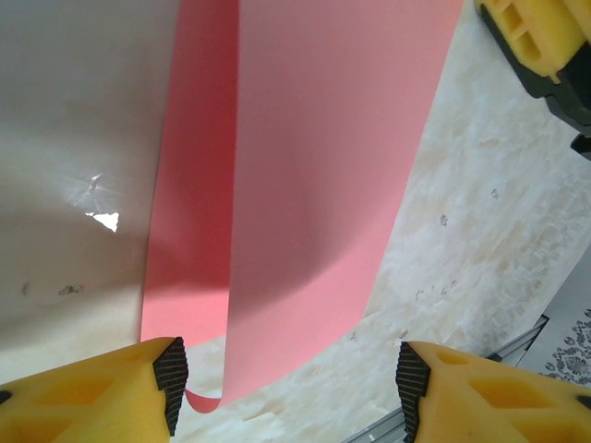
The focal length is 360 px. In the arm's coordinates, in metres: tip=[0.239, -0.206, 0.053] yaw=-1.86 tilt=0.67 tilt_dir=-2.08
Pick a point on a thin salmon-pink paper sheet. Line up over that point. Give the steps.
Thin salmon-pink paper sheet: at (300, 99)
Going straight down, the gripper lands at: (219, 275)
Error right in the image ≈ 0.031 m
Error up in the image ≈ 0.052 m
Image right, in the arm's axes = (cos(yaw), sin(yaw)) = (cos(-1.86), sin(-1.86)) = (-0.285, -0.958)
Image up, in the arm's axes = (-sin(yaw), cos(yaw)) = (0.958, -0.285)
Move = error right * image right + error up * image up = 0.031 * (-0.285, -0.958) + 0.052 * (0.958, -0.285) = (0.041, -0.045) m
Target = tip + move = (0.239, -0.206) + (0.041, -0.045) = (0.280, -0.251) m
Distance to move = sqrt(0.041^2 + (-0.045)^2) = 0.061 m
Lined up before the move (within 0.02 m)? 0.061 >= 0.02, so no
